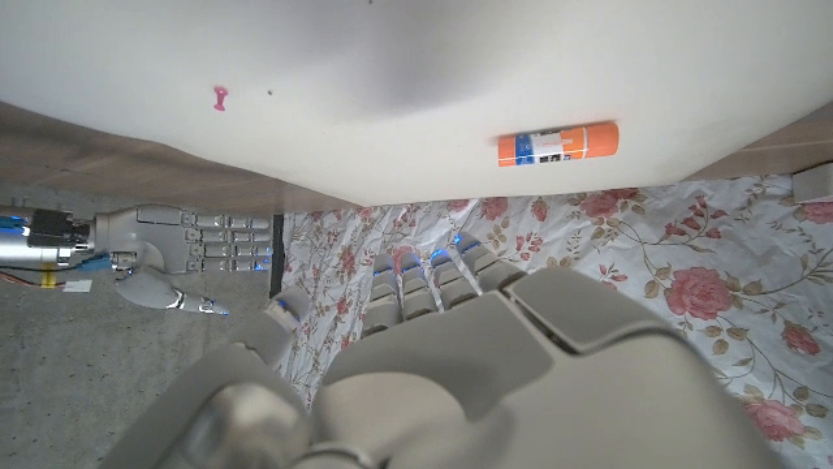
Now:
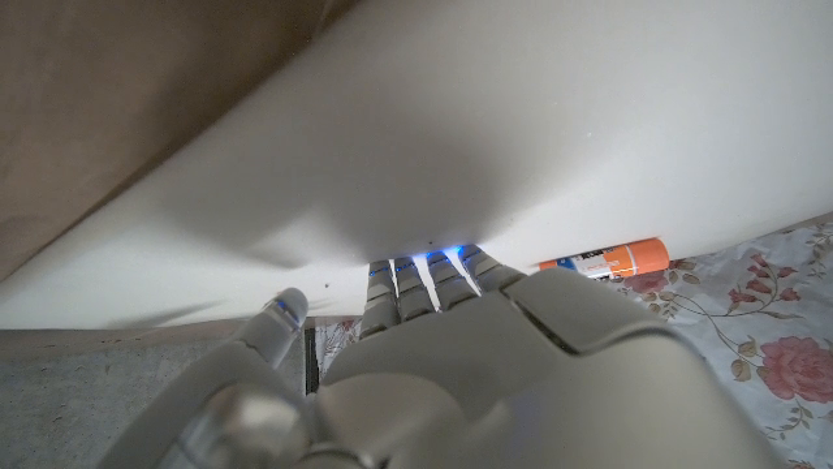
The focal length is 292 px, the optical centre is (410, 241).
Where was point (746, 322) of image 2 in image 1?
[670, 251]
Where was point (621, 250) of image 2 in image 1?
[577, 131]
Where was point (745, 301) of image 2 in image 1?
[676, 234]
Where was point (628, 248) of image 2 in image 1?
[584, 129]
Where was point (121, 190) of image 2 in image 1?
out of view
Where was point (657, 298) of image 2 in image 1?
[604, 224]
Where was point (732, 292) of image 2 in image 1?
[668, 225]
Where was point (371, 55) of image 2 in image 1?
out of view
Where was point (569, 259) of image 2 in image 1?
[527, 136]
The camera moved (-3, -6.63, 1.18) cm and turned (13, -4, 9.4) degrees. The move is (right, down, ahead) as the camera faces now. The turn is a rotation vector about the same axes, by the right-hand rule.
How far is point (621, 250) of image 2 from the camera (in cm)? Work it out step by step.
In image 1: (577, 131)
Lens distortion: small, but non-square pixels can throw off triangulation
Depth ≈ 26.7 cm
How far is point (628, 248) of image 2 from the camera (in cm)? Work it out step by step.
In image 1: (584, 129)
Lens distortion: small, but non-square pixels can throw off triangulation
Depth ≈ 26.5 cm
